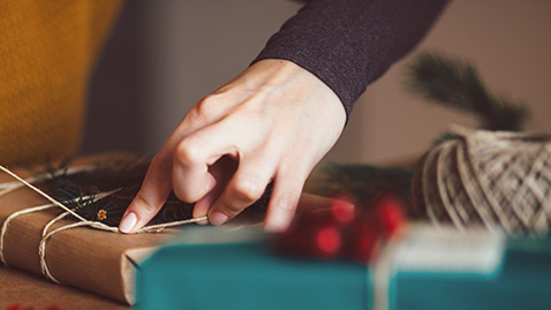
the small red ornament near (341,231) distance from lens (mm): 705
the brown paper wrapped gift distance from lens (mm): 1000
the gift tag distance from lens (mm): 700
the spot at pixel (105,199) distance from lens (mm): 1048
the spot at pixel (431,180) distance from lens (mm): 864
